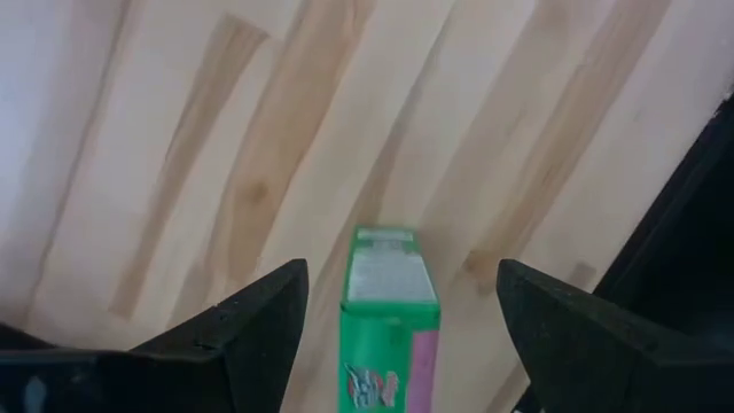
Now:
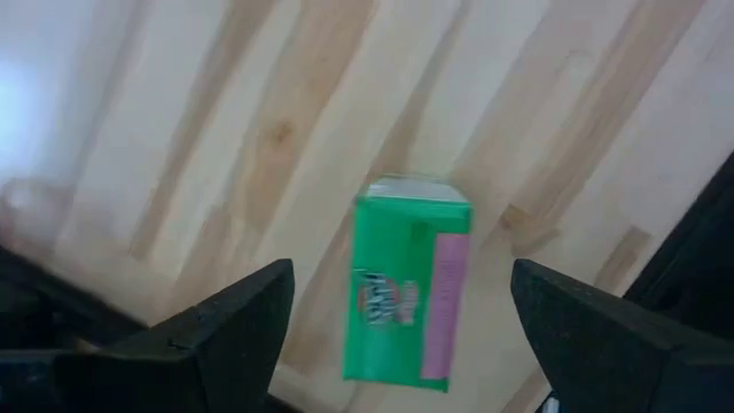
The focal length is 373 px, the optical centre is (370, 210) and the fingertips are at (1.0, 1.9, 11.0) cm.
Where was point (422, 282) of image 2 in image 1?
[401, 372]
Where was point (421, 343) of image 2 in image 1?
out of view
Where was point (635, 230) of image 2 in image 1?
[582, 264]
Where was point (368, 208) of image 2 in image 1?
[351, 311]
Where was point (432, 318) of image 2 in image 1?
[412, 400]
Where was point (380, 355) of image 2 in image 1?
out of view
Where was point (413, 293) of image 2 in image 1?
[394, 380]
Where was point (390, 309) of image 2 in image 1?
[375, 395]
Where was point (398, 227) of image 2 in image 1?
[378, 328]
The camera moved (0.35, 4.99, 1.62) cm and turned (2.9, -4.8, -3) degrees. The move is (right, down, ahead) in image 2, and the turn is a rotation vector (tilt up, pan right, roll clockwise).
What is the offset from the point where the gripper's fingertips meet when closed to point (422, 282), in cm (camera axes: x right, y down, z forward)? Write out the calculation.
Match in image 1: (401, 372)
Lens distortion: small
Without the rotation = (401, 372) rotated by (-2.9, 4.8, 3) degrees = (425, 399)
Shift in y = 399 − 282 = 117 px
Pixels from centre = 399 − 210 = 189 px
Depth = (focal length × move down − pixels from centre × move ahead) / shift = (373 × 4.99 − 189 × 1.62) / 117 = (1861.27 − 306.18) / 117 = 1555.09 / 117 = 13.3 cm
Right of the camera = (x − centre x) × depth / focal length = (422 − 370) × 13.3 / 373 = 1.9 cm
Down from the camera = (y − centre y) × depth / focal length = (282 − 210) × 13.3 / 373 = 2.6 cm
Offset = (right, down, depth) − fingertips = (1.9, 2.6, 13.3) − (1.0, 1.9, 11.0) = (0.9, 0.7, 2.3) cm
Is that point where the fingertips would close? no
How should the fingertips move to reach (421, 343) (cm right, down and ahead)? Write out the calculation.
Match in image 1: out of view, so can't triangulate
Depth by eye ≈ 13.6 cm
Right of the camera = (x − centre x) × depth / focal length = (421 − 370) × 13.6 / 373 = 1.9 cm
Down from the camera = (y − centre y) × depth / focal length = (343 − 210) × 13.6 / 373 = 4.8 cm
Offset = (right, down, depth) − fingertips = (1.9, 4.8, 13.6) − (1.0, 1.9, 11.0) = (0.9, 2.9, 2.6) cm
Is that point where the fingertips would close? no
